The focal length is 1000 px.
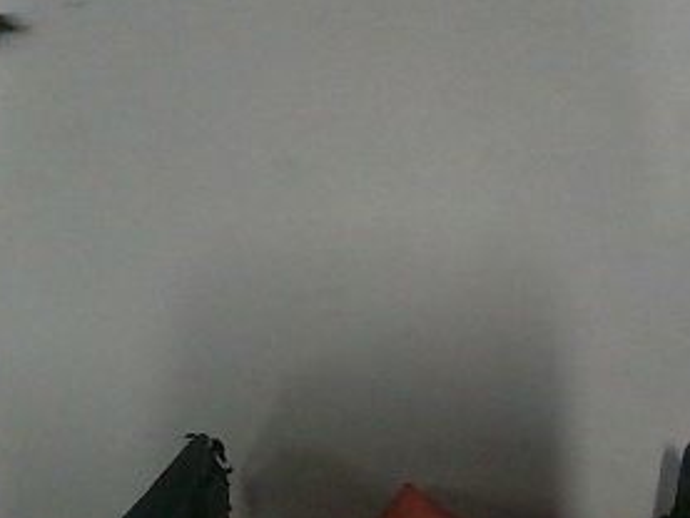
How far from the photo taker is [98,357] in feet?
0.36

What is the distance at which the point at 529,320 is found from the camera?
0.11 m

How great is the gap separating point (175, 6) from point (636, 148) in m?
0.06

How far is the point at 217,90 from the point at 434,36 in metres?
0.03

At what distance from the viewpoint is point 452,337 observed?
107mm

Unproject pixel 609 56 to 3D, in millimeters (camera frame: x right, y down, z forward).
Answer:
(30, -23, 112)

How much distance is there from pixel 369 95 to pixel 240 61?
0.01 meters

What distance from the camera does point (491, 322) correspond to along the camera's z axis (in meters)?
0.11

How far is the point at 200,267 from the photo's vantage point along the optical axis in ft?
0.36

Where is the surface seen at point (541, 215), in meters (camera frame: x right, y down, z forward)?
(0.022, -0.005, 0.109)

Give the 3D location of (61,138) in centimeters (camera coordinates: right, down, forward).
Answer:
(-3.2, -1.4, 11.4)

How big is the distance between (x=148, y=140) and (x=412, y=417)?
4.3 cm

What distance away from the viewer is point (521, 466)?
0.10 m

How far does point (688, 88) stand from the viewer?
4.36 inches

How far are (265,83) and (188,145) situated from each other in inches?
0.44

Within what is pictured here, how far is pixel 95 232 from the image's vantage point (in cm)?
11.2

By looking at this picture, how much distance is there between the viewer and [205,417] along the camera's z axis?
108 millimetres

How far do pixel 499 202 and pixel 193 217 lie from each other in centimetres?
3.4
